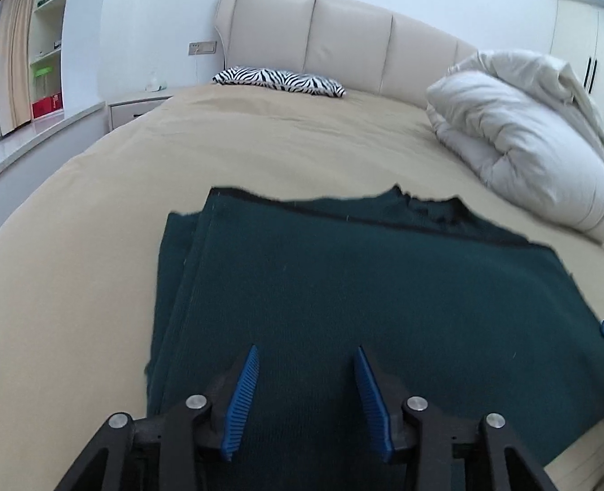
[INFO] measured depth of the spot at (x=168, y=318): 134 millimetres
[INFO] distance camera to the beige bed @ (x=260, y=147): 392 millimetres
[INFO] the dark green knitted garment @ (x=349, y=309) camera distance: 157 millimetres
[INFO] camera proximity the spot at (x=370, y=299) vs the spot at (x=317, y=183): the spot at (x=370, y=299)
